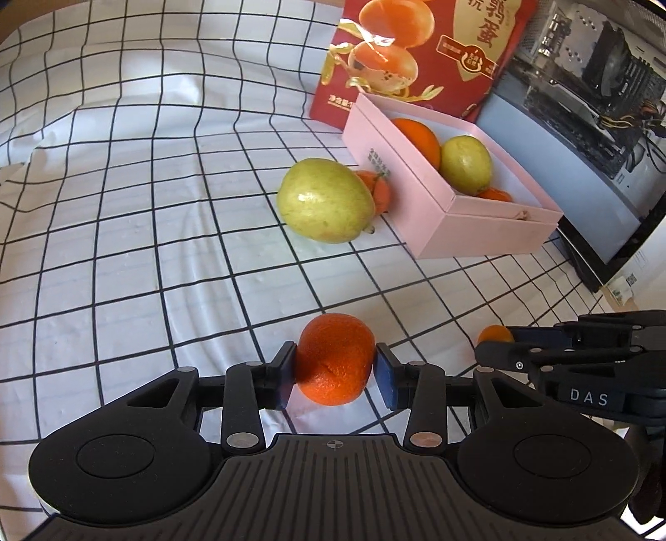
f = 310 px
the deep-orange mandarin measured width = 3 centimeters
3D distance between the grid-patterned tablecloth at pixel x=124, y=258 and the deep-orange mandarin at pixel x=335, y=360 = 16 centimeters
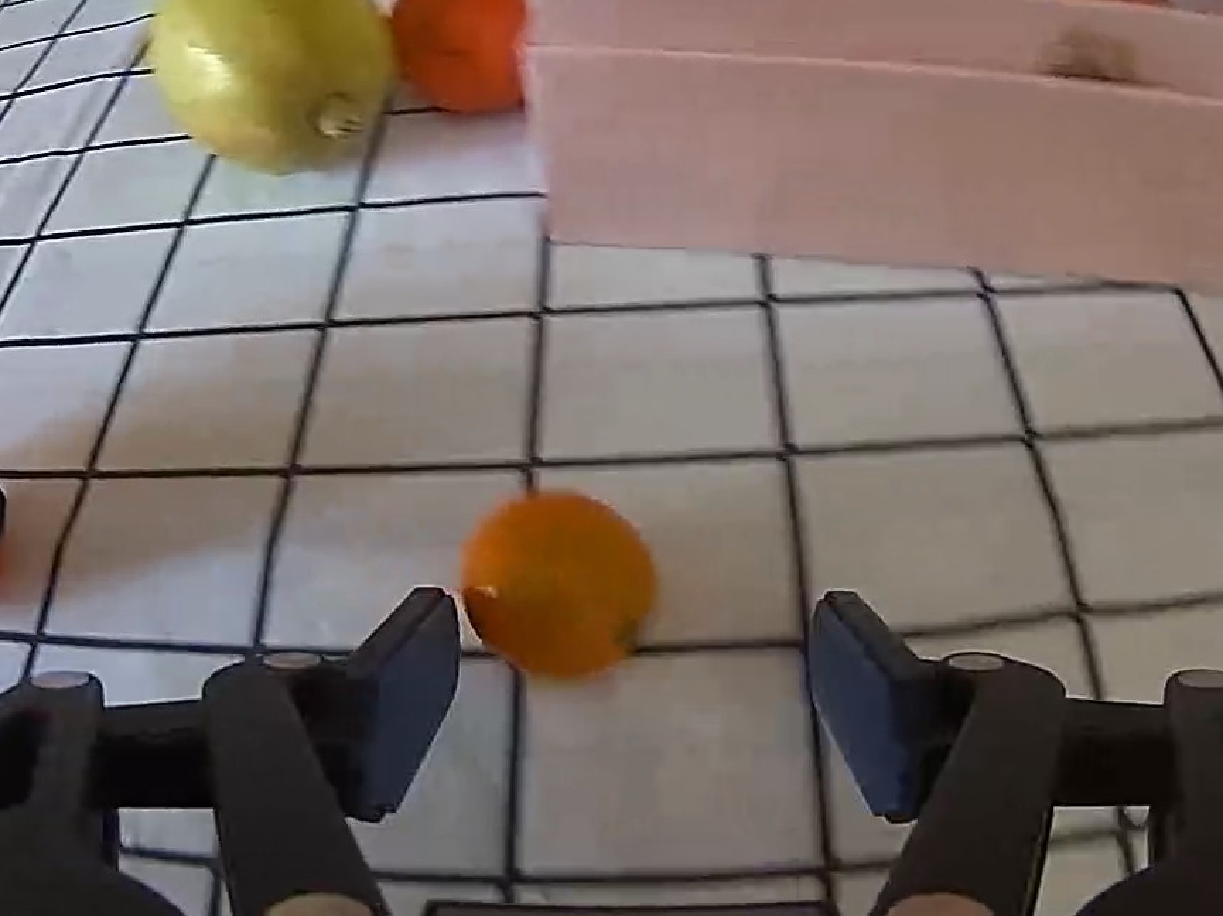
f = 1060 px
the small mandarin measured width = 3 centimeters
